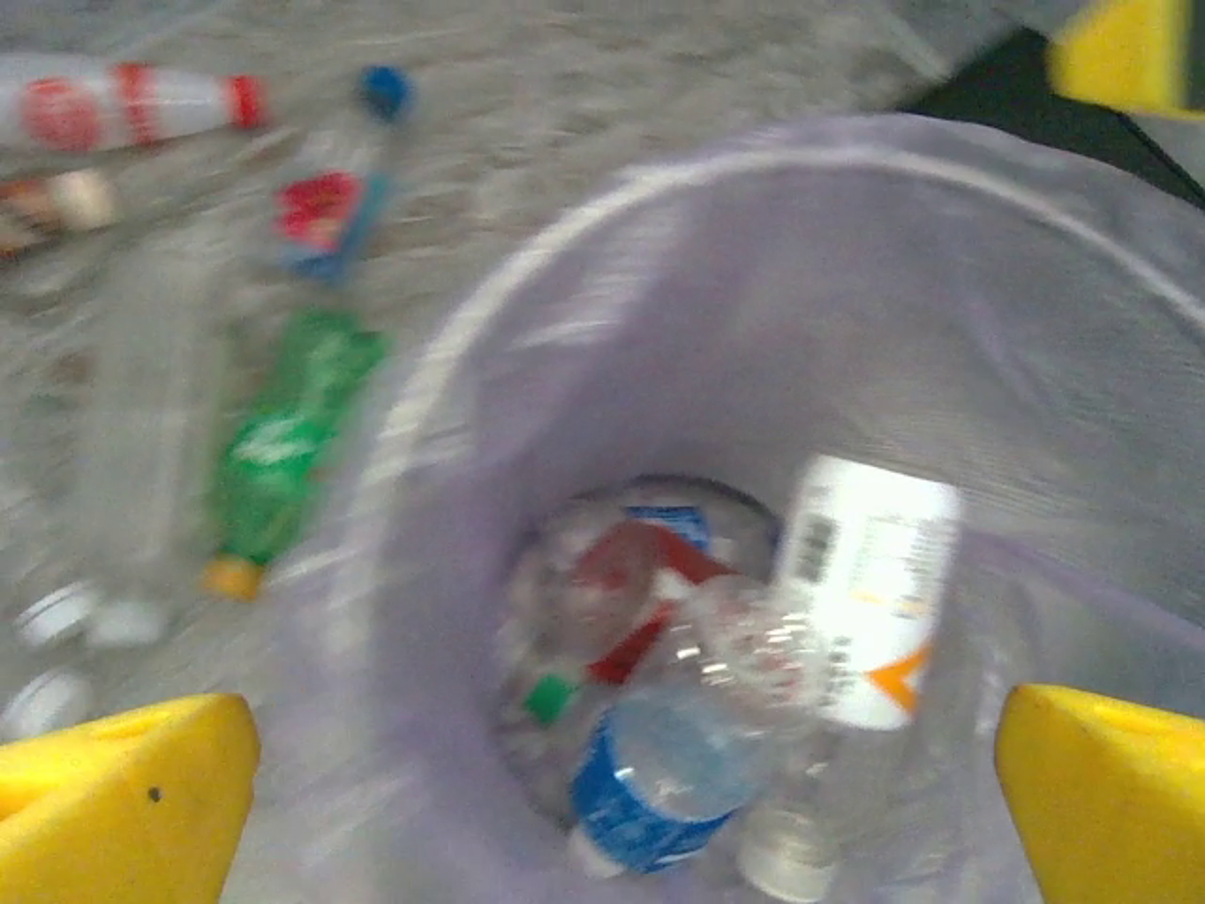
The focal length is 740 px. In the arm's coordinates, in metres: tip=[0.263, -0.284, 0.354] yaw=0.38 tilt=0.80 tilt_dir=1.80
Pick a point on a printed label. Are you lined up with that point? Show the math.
Printed label: at (633, 833)
Spot straight below the gripper: (530, 717)
Offset right in the picture ≈ 0.039 m
Offset up in the picture ≈ -0.043 m
Picture right, in the arm's axes = (cos(yaw), sin(yaw)) = (cos(0.38), sin(0.38)) = (0.929, 0.371)
Picture up, in the arm's axes = (-sin(yaw), cos(yaw)) = (-0.371, 0.929)
Move = offset right × picture right + offset up × picture up = 0.039 × (0.929, 0.371) + (-0.043) × (-0.371, 0.929) = (0.052, -0.025) m
Target = tip + move = (0.263, -0.284) + (0.052, -0.025) = (0.315, -0.309) m
Length of the move = √(0.052² + (-0.025)²) = 0.058 m
Lined up (within 0.02 m)? 0.058 ≥ 0.02, so no
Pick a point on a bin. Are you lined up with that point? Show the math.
Bin: at (951, 302)
Spot straight below the gripper: (530, 717)
Offset right in the picture ≈ 0.125 m
Offset up in the picture ≈ 0.130 m
Picture right, in the arm's axes = (cos(yaw), sin(yaw)) = (cos(0.38), sin(0.38)) = (0.929, 0.371)
Picture up, in the arm's axes = (-sin(yaw), cos(yaw)) = (-0.371, 0.929)
Move = offset right × picture right + offset up × picture up = 0.125 × (0.929, 0.371) + 0.130 × (-0.371, 0.929) = (0.068, 0.167) m
Target = tip + move = (0.263, -0.284) + (0.068, 0.167) = (0.331, -0.117) m
Length of the move = √(0.068² + 0.167²) = 0.180 m
Lined up (within 0.02 m)? 0.180 ≥ 0.02, so no
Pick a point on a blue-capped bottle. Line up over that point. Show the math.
Blue-capped bottle: at (332, 193)
Spot straight below the gripper: (530, 717)
Offset right in the picture ≈ -0.128 m
Offset up in the picture ≈ 0.285 m
Picture right, in the arm's axes = (cos(yaw), sin(yaw)) = (cos(0.38), sin(0.38)) = (0.929, 0.371)
Picture up, in the arm's axes = (-sin(yaw), cos(yaw)) = (-0.371, 0.929)
Move = offset right × picture right + offset up × picture up = -0.128 × (0.929, 0.371) + 0.285 × (-0.371, 0.929) = (-0.225, 0.217) m
Target = tip + move = (0.263, -0.284) + (-0.225, 0.217) = (0.038, -0.067) m
Length of the move = √((-0.225)² + 0.217²) = 0.313 m
Lined up to begin with (within 0.02 m)? 0.313 ≥ 0.02, so no
